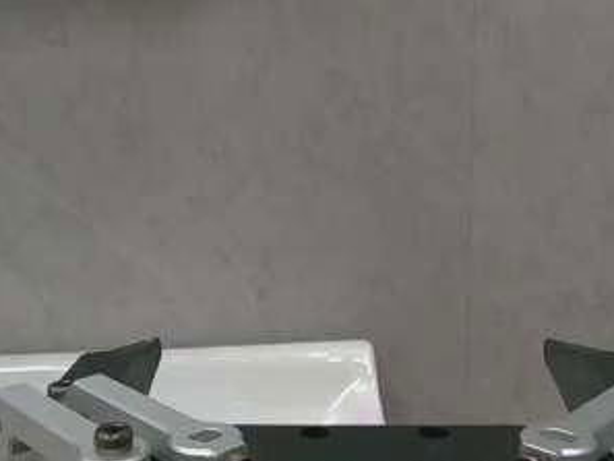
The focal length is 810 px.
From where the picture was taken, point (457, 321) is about 63.2 cm away.
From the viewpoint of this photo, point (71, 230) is 58.7 cm away.
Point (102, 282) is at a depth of 59.9 cm.
